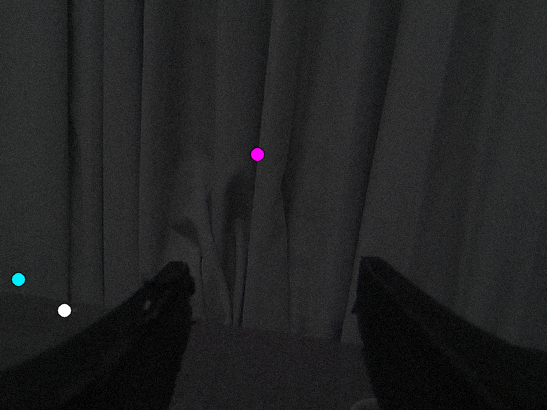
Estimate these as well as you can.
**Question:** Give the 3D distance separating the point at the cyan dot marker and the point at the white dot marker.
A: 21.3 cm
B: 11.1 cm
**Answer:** B

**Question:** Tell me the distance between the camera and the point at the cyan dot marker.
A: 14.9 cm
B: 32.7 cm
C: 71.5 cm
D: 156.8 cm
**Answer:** C

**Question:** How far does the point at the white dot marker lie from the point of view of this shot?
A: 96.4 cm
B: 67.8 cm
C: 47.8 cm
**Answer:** B

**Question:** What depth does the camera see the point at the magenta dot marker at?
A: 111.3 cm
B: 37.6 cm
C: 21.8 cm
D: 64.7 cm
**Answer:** D

